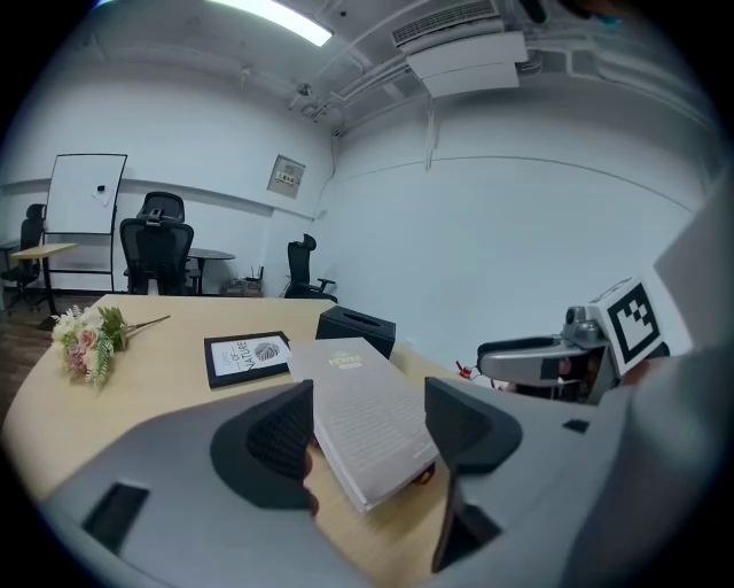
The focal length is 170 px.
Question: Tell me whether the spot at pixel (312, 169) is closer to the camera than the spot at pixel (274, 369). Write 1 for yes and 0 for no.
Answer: 0

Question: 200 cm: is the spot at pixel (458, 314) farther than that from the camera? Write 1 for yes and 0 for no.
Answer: 0

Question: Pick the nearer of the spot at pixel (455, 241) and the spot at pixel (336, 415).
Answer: The spot at pixel (336, 415), it seems.

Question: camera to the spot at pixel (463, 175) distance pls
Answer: Looks like 119 cm.

